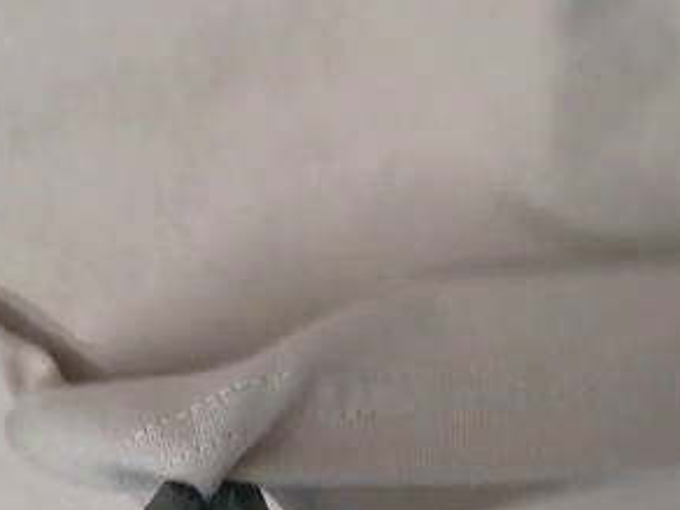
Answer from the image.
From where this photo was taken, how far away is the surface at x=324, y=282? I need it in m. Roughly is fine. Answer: Approximately 0.19 m
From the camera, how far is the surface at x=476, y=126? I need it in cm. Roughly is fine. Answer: Approximately 17 cm
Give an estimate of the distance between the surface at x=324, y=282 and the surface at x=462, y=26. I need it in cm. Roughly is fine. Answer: Approximately 6 cm
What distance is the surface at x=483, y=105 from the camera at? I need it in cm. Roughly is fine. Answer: Approximately 17 cm
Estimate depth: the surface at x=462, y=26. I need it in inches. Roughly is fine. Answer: Approximately 7 in
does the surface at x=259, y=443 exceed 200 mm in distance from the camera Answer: Nope
